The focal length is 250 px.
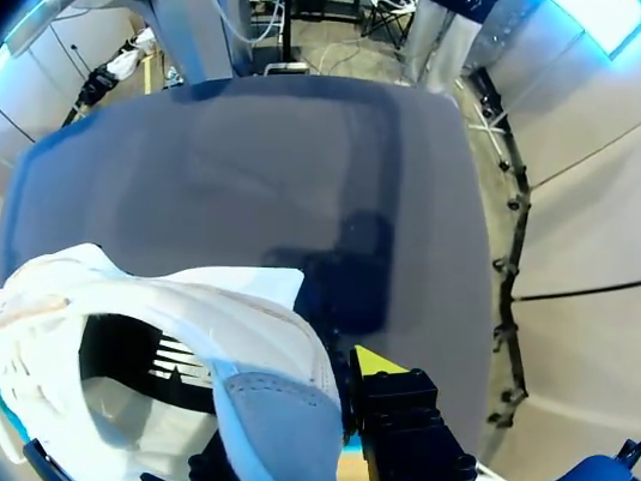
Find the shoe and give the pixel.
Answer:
[157,366]

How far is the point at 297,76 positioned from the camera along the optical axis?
48.6 centimetres

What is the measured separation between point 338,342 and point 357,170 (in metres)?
0.29

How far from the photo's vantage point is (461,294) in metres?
0.40

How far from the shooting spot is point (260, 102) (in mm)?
461

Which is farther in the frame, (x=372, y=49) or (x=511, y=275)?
(x=372, y=49)

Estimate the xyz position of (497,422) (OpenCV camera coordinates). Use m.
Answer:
(1.100, 1.138, 0.978)

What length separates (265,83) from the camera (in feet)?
1.56

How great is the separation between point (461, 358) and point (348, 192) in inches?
14.23

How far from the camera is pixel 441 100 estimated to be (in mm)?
510

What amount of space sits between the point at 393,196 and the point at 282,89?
1.081 ft

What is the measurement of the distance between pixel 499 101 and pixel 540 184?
861mm

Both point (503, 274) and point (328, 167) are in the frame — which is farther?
point (503, 274)

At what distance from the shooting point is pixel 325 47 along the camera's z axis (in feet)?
5.12

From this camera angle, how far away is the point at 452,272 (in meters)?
0.41

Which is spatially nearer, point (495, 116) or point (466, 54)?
point (466, 54)

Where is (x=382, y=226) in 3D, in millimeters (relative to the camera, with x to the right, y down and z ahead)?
(104, -24, 415)

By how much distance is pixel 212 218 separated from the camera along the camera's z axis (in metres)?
0.40
